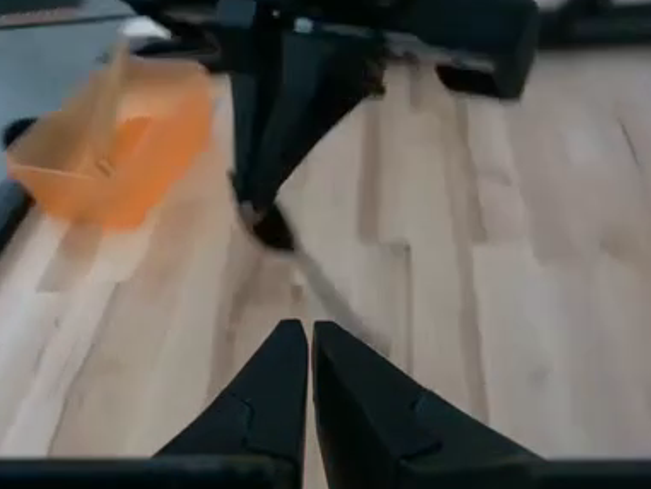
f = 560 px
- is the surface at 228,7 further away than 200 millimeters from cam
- Yes.
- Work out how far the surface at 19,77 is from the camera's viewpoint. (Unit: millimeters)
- It's about 2563 millimeters away.
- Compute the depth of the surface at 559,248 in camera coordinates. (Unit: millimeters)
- It's 425 millimeters away.
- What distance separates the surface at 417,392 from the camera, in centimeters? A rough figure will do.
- 8 centimeters.
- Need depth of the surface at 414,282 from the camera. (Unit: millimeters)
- It's roughly 413 millimeters from the lens.
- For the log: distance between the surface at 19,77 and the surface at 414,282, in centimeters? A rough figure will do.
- About 280 centimeters.
